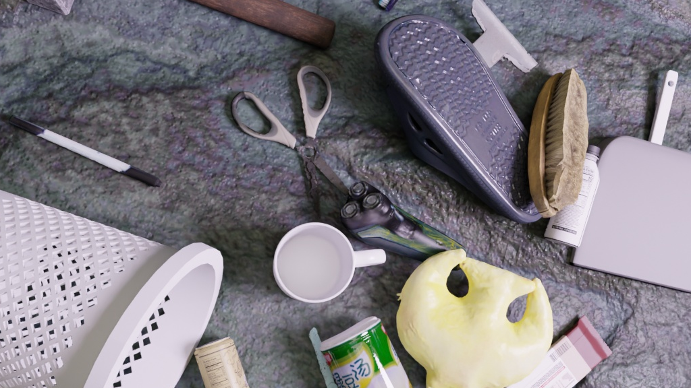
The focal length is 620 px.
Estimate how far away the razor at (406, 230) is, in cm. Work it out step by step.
Opposite edges: (356, 182), (457, 249)
Actual span across the view ≈ 12.7 cm
Span in the image = √((457 − 356)² + (249 − 182)²) = 121 px
Distance = focal length × actual span ÷ span in the image = 620 × 12.7 ÷ 121 = 65.1 cm
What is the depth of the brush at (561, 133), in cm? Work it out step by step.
Opposite edges: (556, 74), (556, 214)
Actual span across the view ≈ 15.4 cm
Span in the image = 214 − 74 = 140 px
Distance = focal length × actual span ÷ span in the image = 620 × 15.4 ÷ 140 = 68.2 cm
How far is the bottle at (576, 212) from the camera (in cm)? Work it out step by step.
Opposite edges: (593, 145), (561, 243)
Actual span across the view ≈ 11.6 cm
Span in the image = √((593 − 561)² + (243 − 145)²) = 103 px
Distance = focal length × actual span ÷ span in the image = 620 × 11.6 ÷ 103 = 69.8 cm
